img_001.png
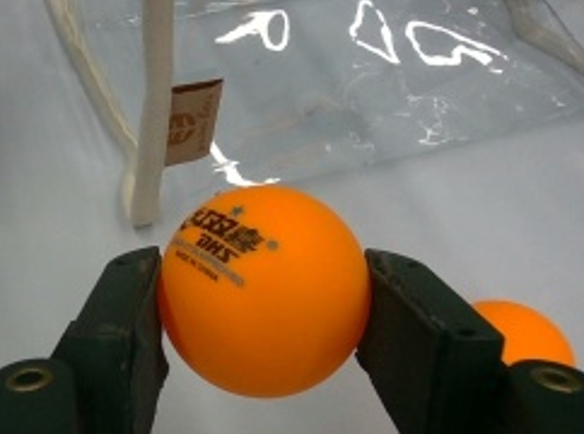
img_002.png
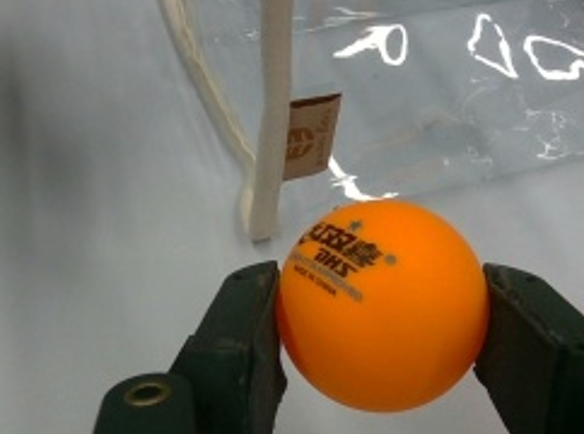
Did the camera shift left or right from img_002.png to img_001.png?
Right
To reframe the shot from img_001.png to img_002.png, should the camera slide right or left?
Left
